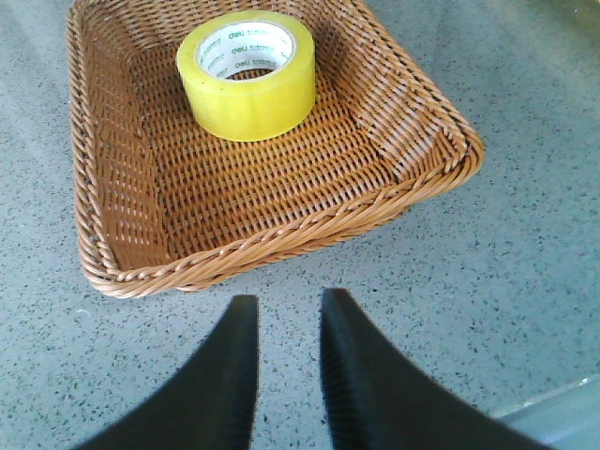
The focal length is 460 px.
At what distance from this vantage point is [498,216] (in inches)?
12.85

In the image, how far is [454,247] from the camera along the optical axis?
31.3cm

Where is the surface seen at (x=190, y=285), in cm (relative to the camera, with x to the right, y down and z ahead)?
(-7.1, 5.2, 29.7)

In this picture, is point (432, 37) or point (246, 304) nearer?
point (246, 304)

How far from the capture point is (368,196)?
0.260 metres

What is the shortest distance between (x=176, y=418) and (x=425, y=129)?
0.923ft

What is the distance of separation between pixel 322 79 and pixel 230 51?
0.084 metres

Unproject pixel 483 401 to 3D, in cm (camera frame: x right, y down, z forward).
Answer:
(10.0, 10.8, 25.3)

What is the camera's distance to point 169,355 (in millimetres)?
283

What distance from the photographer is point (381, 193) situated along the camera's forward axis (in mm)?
259

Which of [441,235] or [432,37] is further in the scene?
[432,37]

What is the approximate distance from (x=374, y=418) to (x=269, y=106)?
302 mm

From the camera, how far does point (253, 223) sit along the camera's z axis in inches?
12.67

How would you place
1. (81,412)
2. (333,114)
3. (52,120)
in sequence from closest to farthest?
(81,412), (333,114), (52,120)

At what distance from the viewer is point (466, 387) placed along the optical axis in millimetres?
258

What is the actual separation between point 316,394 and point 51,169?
287 mm

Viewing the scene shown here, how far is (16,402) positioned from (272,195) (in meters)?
0.203

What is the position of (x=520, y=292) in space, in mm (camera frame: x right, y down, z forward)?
(138, 55, 291)

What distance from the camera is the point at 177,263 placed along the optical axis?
0.789 feet

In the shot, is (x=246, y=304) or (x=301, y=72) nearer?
(x=246, y=304)

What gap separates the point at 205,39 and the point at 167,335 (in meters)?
0.236

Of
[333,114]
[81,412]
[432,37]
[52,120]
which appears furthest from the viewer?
[432,37]

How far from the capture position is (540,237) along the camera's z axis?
0.313 metres
